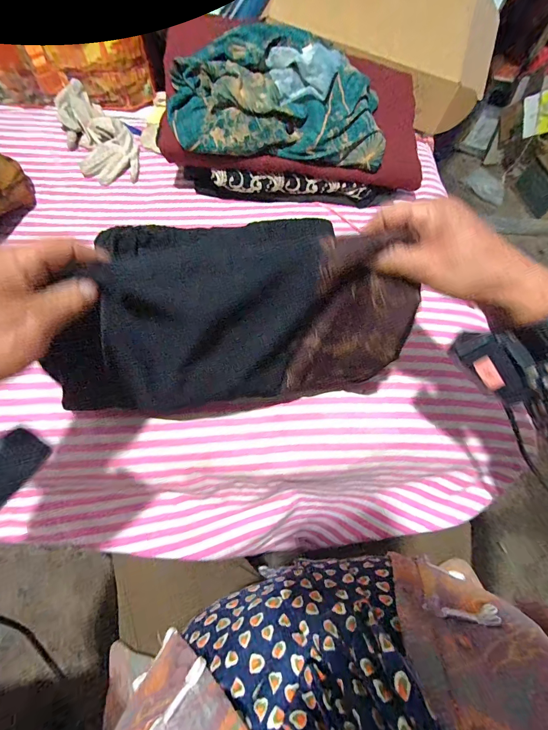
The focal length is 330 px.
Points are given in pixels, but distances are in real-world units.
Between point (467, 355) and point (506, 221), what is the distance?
168.3 centimetres

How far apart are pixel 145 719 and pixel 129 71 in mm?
871

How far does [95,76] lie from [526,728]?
0.903 m

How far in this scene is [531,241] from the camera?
154.6 centimetres

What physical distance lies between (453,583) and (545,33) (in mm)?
2542

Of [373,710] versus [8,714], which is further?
[8,714]

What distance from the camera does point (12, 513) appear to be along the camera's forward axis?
38.6 centimetres

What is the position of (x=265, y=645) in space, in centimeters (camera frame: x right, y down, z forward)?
(-0.6, 18.4, 21.5)

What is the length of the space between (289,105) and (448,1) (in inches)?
19.03

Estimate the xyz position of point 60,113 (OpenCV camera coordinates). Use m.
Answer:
(-0.378, -0.447, 0.582)

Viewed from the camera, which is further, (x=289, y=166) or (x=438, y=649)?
(x=289, y=166)

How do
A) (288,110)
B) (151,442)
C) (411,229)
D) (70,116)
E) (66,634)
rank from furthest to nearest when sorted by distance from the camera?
(66,634), (70,116), (288,110), (151,442), (411,229)

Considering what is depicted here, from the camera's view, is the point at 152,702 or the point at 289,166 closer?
the point at 152,702

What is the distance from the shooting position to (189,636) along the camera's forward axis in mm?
250

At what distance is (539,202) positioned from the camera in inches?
67.39

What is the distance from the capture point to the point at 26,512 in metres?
0.390

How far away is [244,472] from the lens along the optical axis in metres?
0.398

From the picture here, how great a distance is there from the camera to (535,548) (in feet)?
2.789

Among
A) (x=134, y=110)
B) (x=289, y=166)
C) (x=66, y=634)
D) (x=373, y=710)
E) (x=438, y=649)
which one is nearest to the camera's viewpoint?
(x=373, y=710)

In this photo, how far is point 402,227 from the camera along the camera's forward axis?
0.855 ft

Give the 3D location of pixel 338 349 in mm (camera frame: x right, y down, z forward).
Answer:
(65, -15, 329)

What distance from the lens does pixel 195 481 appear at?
39.4cm

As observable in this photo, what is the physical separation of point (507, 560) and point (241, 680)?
100.1 cm
